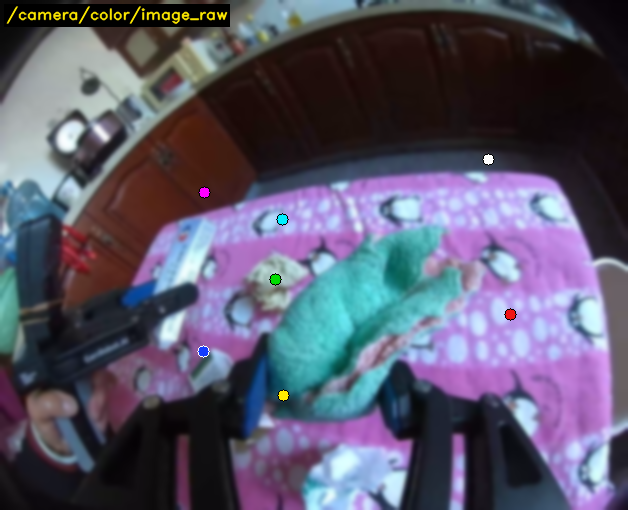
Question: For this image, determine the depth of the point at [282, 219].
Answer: 334 millimetres.

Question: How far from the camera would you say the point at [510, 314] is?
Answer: 158 millimetres.

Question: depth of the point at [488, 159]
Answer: 869 millimetres.

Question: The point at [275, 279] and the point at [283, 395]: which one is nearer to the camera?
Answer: The point at [283, 395].

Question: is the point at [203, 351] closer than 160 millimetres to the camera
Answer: No.

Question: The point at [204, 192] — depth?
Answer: 1046 millimetres.

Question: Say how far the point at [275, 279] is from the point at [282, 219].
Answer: 125 millimetres.

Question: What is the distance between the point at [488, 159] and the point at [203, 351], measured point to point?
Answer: 1348 millimetres.

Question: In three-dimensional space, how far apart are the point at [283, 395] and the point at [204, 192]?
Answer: 1192 millimetres.

